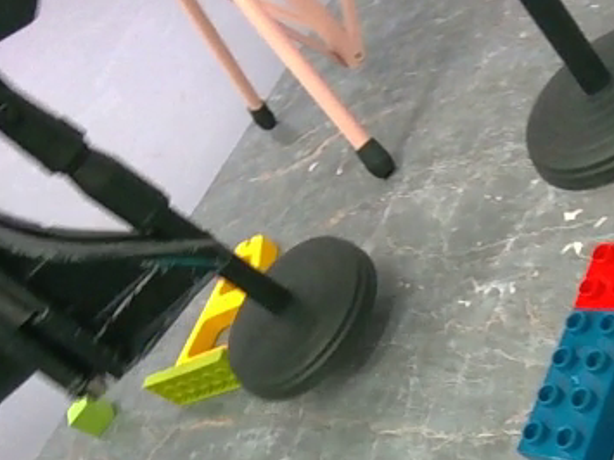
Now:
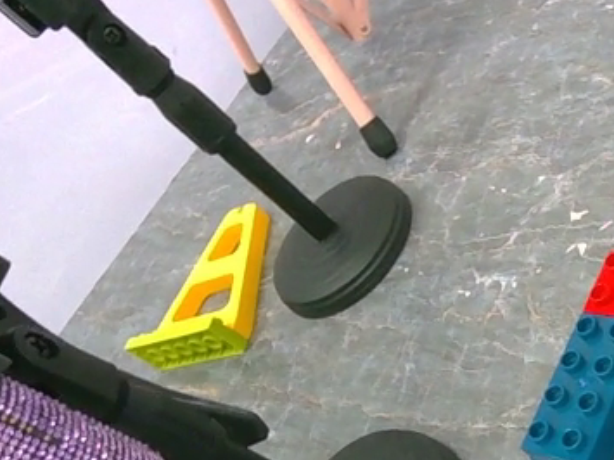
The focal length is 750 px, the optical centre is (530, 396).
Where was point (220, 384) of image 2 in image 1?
[235, 415]
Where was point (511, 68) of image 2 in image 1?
[501, 77]
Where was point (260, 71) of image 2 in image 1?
[263, 107]
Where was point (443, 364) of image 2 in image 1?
[446, 375]
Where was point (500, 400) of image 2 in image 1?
[503, 407]
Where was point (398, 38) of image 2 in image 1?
[392, 61]
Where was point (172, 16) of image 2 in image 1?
[177, 63]
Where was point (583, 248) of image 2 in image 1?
[579, 247]
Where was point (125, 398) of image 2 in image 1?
moved
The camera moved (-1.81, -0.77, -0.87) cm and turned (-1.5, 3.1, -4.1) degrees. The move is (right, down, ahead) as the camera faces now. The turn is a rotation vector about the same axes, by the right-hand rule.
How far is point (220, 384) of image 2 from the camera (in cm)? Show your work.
Match in image 1: (235, 415)
Lens distortion: small
Without the rotation = (235, 415) rotated by (1.5, -3.1, 4.1) degrees = (187, 372)
Disparity in x = 187 - 220 = -33 px
Pixels from centre = 187 - 530 = -343 px
Depth = (focal length · move right - pixels from centre · move ahead) / disparity = (750 · (-1.81) - (-343) · (-0.87)) / (-33) = (-1357.5 - 298.41) / (-33) = -1655.91 / (-33) = 50.2 cm
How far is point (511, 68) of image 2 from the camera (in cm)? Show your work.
Match in image 1: (501, 77)
Lens distortion: small
Without the rotation = (501, 77) rotated by (1.5, -3.1, 4.1) degrees = (484, 50)
Disparity in x = 484 - 511 = -27 px
Pixels from centre = 484 - 530 = -46 px
Depth = (focal length · move right - pixels from centre · move ahead) / disparity = (750 · (-1.81) - (-46) · (-0.87)) / (-27) = (-1357.5 - 40.02) / (-27) = -1397.52 / (-27) = 51.8 cm
